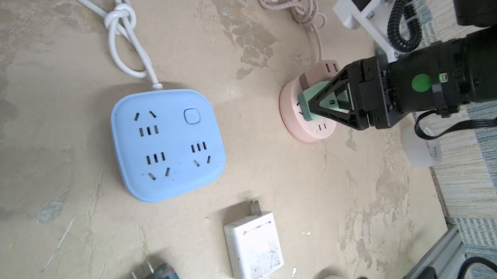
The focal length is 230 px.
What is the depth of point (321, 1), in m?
0.496
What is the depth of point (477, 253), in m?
0.585
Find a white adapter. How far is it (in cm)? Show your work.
Location: (250, 234)
Opposite edges: (228, 248), (278, 237)
Apparent size = √((278 - 228)² + (248 - 237)²) = 51 px
Physical size ≈ 5.6 cm
Depth = focal length · physical size / apparent size = 230 · 5.6 / 51 = 25.3 cm
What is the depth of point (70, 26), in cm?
22.2
